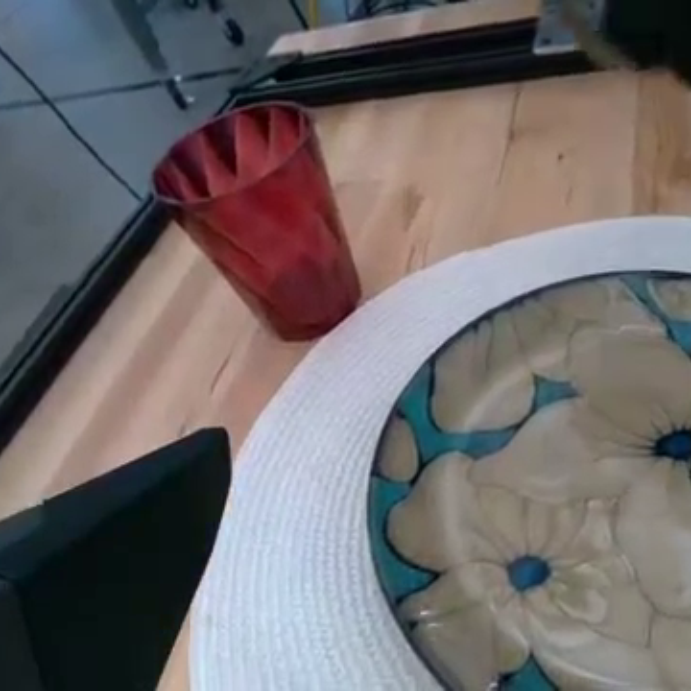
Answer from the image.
1. fingers to the floral-patterned bowl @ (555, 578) how far
160 mm.
2. left/right distance from the fingertips to the red cup
Left 95 mm.
3. How far ahead of the fingertips, along the gripper's axis, is the red cup?
222 mm.
